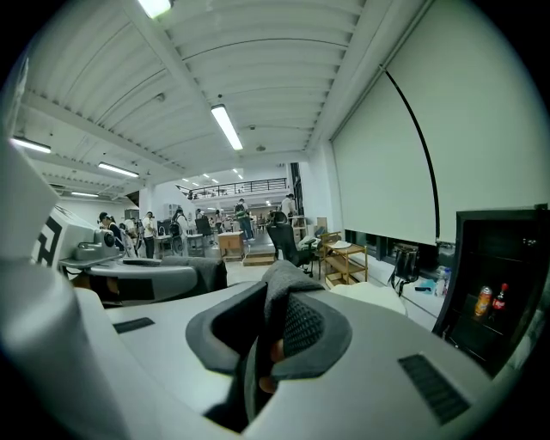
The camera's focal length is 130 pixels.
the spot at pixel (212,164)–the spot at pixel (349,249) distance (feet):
12.5
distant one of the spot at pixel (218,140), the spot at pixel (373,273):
spot at pixel (218,140)
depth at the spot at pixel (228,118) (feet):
4.9
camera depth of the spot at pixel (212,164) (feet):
11.1
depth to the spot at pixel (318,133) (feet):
7.5
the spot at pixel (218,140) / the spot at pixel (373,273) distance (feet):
11.6
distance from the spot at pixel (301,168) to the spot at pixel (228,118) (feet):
10.9
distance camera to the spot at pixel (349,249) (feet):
4.3
